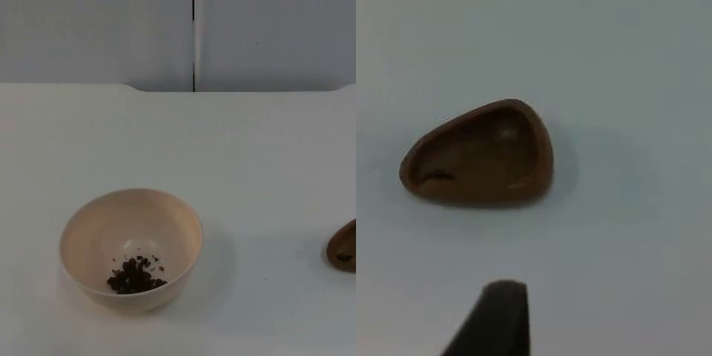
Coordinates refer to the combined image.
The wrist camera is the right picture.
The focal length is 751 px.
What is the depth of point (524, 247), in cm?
44.1
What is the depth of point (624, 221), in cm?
45.0
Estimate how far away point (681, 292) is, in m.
0.419
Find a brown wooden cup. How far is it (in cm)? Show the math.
Position in the image: (481, 155)
Opposite edges: (407, 153), (553, 153)
Apparent size = 553 - 407 = 146 px
True size ~ 9.1 cm
Distance = focal length * true size / apparent size = 751 * 9.1 / 146 = 46.8 cm
